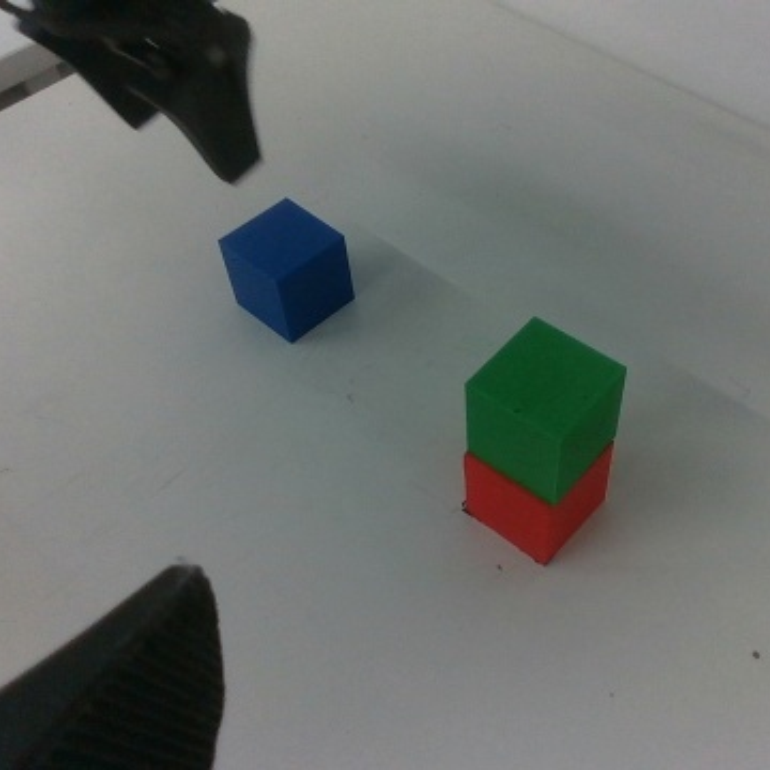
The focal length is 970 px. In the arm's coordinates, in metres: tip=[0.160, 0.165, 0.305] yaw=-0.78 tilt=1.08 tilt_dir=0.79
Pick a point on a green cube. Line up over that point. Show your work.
Green cube: pixel (544, 392)
Going straight down, the gripper lands: below the picture
Offset right in the picture ≈ 0.027 m
Offset up in the picture ≈ 0.208 m
Picture right, in the arm's axes = (cos(yaw), sin(yaw)) = (cos(-0.78), sin(-0.78)) = (0.711, -0.703)
Picture up, in the arm's axes = (-sin(yaw), cos(yaw)) = (0.703, 0.711)
Move = offset right * picture right + offset up * picture up = 0.027 * (0.711, -0.703) + 0.208 * (0.703, 0.711) = (0.165, 0.129) m
Goal = tip + move = (0.160, 0.165) + (0.165, 0.129) = (0.325, 0.294) m
Length of the move = sqrt(0.165^2 + 0.129^2) = 0.209 m
Lined up to begin with (within 0.02 m)? 0.209 >= 0.02, so no
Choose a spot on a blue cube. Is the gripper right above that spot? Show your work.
Blue cube: pixel (283, 253)
Going straight down, the gripper lands: below the picture
Offset right in the picture ≈ -0.107 m
Offset up in the picture ≈ 0.354 m
Picture right, in the arm's axes = (cos(yaw), sin(yaw)) = (cos(-0.78), sin(-0.78)) = (0.711, -0.703)
Picture up, in the arm's axes = (-sin(yaw), cos(yaw)) = (0.703, 0.711)
Move = offset right * picture right + offset up * picture up = -0.107 * (0.711, -0.703) + 0.354 * (0.703, 0.711) = (0.173, 0.327) m
Goal = tip + move = (0.160, 0.165) + (0.173, 0.327) = (0.333, 0.492) m
Length of the move = sqrt(0.173^2 + 0.327^2) = 0.370 m
Lined up (within 0.02 m)? 0.370 >= 0.02, so no
